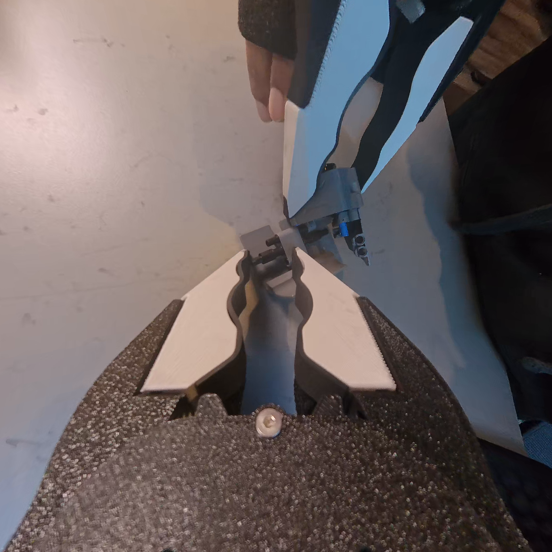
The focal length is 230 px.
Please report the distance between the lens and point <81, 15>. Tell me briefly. Roughly 15.2 cm from the viewpoint.
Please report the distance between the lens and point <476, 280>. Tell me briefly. Roughly 22.6 cm from the viewpoint.
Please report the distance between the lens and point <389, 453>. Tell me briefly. Roughly 4.7 cm from the viewpoint.
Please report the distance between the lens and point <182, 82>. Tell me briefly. Roughly 16.7 cm from the viewpoint.
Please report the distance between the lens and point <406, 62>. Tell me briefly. Roughly 10.7 cm from the viewpoint.
